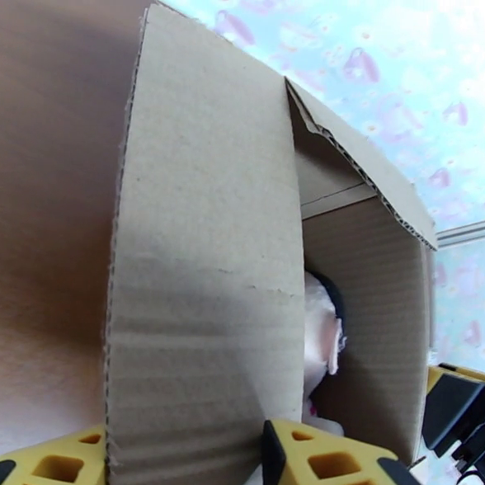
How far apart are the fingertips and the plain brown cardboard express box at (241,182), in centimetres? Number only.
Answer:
7.2
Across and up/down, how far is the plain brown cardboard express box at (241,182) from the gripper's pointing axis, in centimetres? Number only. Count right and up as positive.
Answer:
1.1, 5.8
